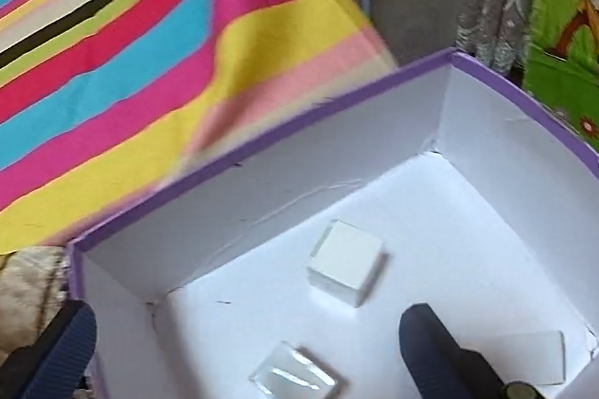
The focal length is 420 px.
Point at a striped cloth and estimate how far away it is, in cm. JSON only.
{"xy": [131, 18], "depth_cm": 36.4}
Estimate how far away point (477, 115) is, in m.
0.278
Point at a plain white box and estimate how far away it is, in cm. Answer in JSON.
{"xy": [346, 257], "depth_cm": 27.1}
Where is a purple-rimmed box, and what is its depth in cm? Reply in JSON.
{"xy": [501, 220], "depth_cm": 29.9}
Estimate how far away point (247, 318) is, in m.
0.299
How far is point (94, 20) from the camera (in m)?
0.396
